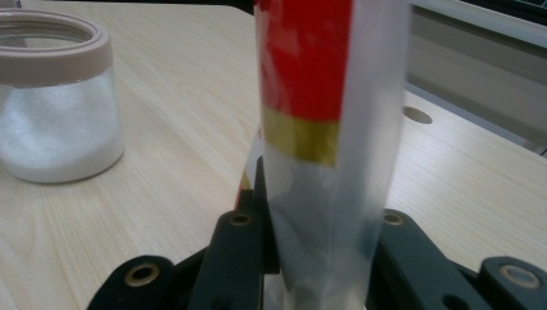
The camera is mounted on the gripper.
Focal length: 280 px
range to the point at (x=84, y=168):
19.7 centimeters
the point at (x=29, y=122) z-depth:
16.3 centimeters
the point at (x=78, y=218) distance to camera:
17.9 centimeters
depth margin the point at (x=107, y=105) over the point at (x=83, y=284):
4.0 centimeters
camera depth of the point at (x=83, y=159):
19.2 centimeters
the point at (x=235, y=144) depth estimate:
27.2 centimeters
